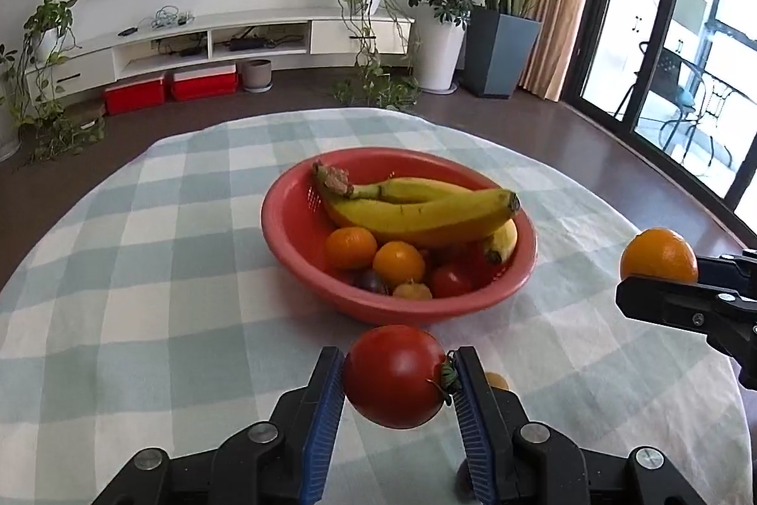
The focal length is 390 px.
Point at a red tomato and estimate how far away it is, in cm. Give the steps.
Position in the image: (395, 376)
Edges: (342, 375), (441, 378)
Size in pixels = √((441 - 342)² + (378 - 375)²) = 99 px
True size ≈ 2.8 cm
Depth = focal length × true size / size in pixels = 390 × 2.8 / 99 = 11.0 cm
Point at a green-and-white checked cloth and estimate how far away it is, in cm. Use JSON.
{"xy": [126, 310], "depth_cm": 23.4}
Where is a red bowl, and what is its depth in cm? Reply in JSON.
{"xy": [291, 249], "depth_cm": 22.6}
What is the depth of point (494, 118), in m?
1.945
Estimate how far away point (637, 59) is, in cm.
204.1
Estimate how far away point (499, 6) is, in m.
1.814
